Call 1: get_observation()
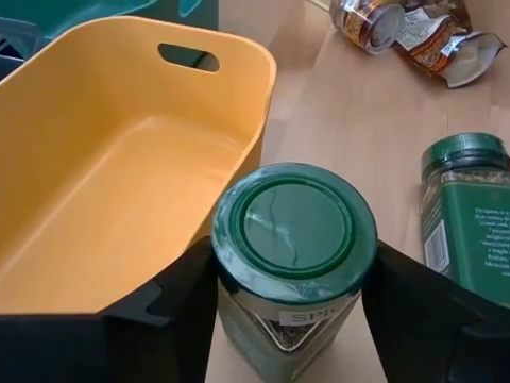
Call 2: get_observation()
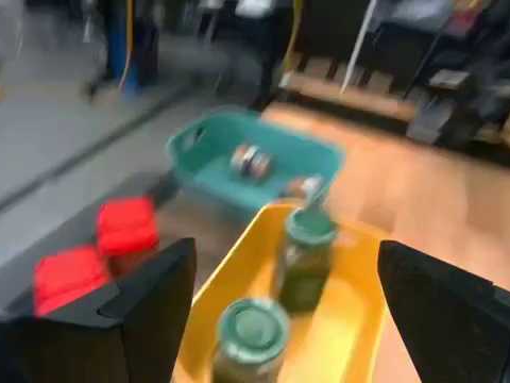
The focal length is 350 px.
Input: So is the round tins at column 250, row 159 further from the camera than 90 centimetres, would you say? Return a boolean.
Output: false
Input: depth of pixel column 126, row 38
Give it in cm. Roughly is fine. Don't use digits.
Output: two hundred fifty-three centimetres
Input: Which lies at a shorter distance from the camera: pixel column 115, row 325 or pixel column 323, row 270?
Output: pixel column 115, row 325
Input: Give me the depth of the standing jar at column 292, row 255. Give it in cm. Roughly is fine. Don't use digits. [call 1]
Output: nine centimetres
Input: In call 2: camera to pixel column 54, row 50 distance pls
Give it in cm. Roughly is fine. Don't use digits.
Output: three hundred twenty-nine centimetres
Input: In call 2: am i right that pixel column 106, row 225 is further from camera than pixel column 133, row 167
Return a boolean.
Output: false
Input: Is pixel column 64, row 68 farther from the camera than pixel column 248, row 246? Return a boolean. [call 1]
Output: true
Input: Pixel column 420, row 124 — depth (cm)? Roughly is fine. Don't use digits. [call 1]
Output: twenty-seven centimetres
